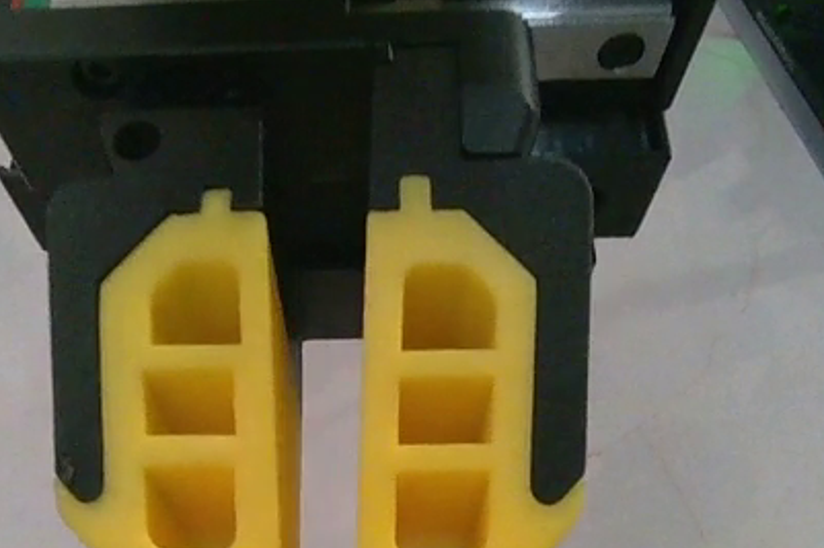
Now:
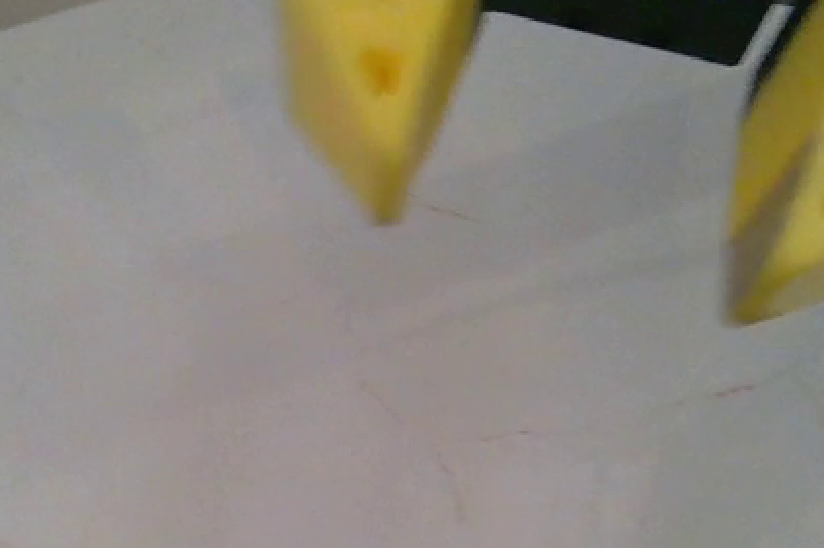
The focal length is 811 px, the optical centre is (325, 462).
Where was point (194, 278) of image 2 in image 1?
hidden
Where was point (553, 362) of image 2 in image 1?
hidden
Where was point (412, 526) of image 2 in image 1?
out of view
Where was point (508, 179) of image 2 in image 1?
hidden
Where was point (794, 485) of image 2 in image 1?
[655, 547]
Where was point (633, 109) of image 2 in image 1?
hidden
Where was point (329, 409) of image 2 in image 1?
hidden
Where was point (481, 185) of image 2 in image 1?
hidden
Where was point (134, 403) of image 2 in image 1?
out of view
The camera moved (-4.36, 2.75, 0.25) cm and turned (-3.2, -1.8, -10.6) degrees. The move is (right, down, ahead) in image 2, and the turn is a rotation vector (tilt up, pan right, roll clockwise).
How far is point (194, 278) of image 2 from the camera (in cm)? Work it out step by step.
In image 1: hidden, so can't triangulate
Estimated depth ~ 43.1 cm
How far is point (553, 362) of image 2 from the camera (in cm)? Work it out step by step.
In image 1: hidden, so can't triangulate
Estimated depth ~ 33.1 cm
